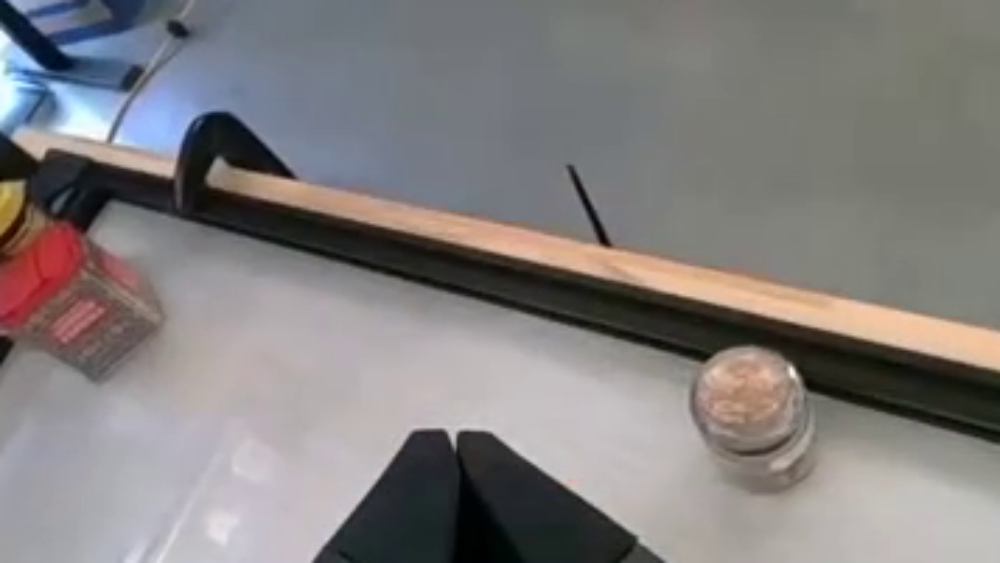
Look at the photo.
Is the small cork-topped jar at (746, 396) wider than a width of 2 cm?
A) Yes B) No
A
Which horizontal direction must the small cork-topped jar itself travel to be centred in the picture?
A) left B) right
A
